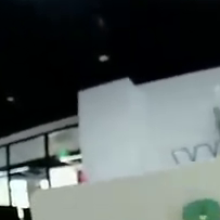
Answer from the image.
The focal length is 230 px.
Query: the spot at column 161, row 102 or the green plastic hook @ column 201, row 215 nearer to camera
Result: The green plastic hook @ column 201, row 215 is closer to the camera.
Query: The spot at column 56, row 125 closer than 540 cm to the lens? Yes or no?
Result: Yes
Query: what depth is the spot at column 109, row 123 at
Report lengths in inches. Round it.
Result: That's 111 in.
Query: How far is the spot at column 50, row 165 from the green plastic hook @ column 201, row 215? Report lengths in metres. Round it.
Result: Close to 3.87 m.
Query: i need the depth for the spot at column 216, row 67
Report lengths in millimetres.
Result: 2666 mm or so.
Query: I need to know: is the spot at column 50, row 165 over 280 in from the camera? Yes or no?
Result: No
